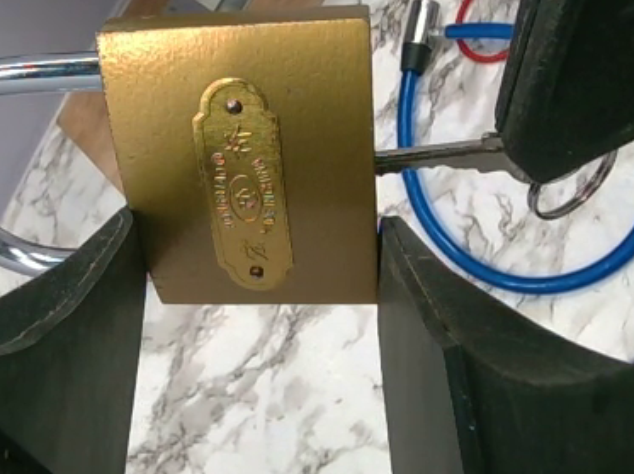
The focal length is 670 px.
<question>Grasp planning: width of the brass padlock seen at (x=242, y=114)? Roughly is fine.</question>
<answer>5 cm</answer>
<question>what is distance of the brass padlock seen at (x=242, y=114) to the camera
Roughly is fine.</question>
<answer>12 cm</answer>
